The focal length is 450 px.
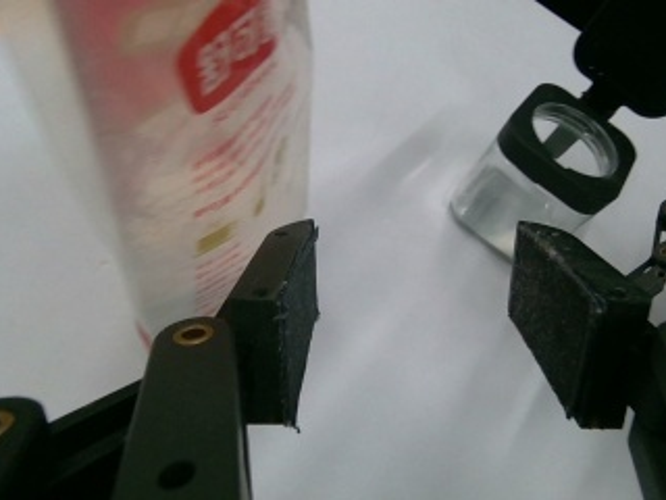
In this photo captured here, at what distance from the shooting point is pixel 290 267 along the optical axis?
8.5 cm

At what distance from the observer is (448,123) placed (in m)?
0.352

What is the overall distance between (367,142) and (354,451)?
0.664 ft

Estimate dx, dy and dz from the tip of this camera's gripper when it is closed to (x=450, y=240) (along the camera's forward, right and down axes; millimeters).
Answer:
(186, 60, -8)

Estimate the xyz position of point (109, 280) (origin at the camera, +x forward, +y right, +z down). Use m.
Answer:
(0.232, -0.110, 0.015)

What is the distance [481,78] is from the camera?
1.288 feet

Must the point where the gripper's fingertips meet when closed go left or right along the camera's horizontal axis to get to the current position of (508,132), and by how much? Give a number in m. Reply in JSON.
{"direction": "right", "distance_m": 0.078}

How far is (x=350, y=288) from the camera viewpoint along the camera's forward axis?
0.859 ft

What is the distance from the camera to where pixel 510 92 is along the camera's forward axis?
1.283 ft

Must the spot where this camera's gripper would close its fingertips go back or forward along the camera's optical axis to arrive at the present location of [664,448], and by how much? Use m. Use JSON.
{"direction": "back", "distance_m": 0.051}

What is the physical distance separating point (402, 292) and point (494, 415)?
86mm

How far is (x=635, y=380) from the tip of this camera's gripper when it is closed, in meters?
0.055

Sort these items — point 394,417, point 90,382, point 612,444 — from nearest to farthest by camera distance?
point 90,382
point 394,417
point 612,444

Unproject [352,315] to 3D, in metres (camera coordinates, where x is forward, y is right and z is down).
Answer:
(0.254, 0.012, 0.037)

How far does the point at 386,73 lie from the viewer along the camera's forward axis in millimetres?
364

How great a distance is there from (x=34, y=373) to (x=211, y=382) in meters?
0.185

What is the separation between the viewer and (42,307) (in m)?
0.220

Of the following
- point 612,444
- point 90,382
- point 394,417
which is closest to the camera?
point 90,382

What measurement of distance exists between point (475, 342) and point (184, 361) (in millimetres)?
227

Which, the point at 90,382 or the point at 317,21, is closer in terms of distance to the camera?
the point at 90,382

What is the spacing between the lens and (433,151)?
33.3 cm

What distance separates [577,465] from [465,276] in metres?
0.124

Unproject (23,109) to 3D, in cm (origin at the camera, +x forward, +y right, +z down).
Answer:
(27.0, -17.4, -8.0)

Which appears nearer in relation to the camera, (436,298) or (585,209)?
(585,209)

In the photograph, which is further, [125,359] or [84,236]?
[84,236]

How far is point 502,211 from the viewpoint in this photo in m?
0.270

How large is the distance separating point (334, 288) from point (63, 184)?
15.5 cm
